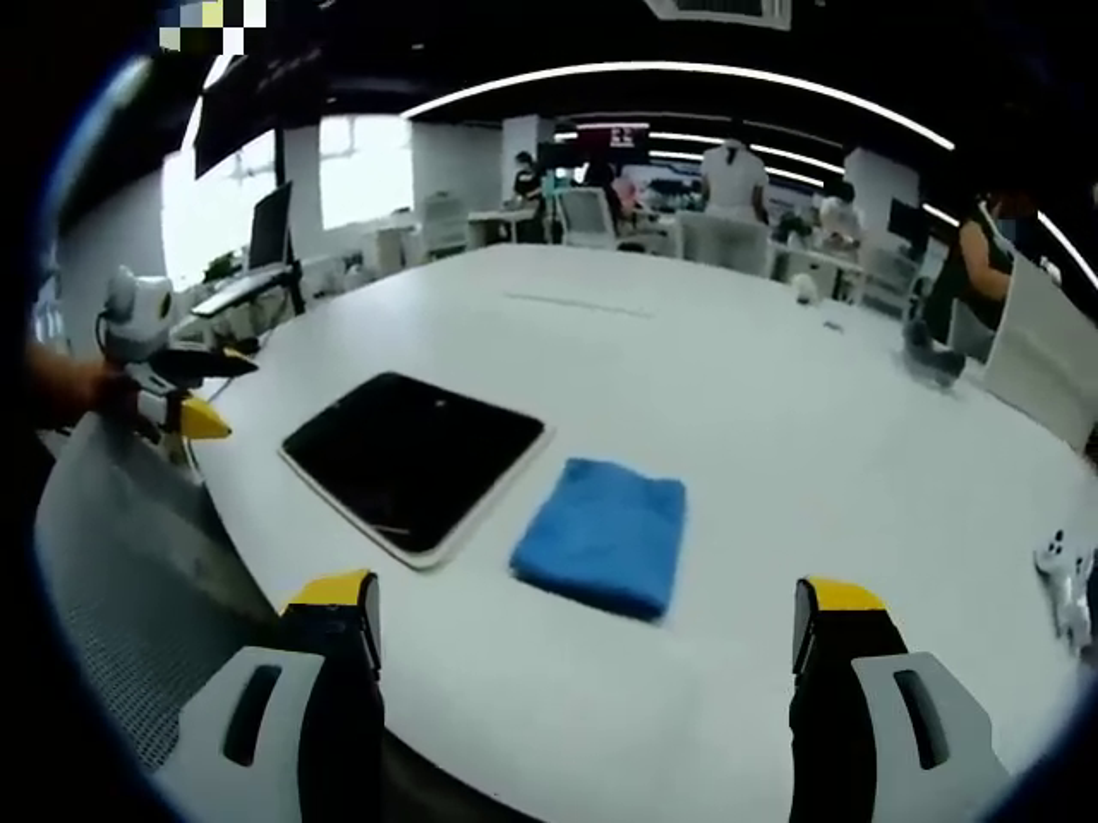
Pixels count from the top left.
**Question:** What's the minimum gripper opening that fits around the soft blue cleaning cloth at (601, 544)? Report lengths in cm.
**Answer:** 8.6 cm, roughly.

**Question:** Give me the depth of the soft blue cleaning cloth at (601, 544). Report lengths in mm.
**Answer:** 196 mm.

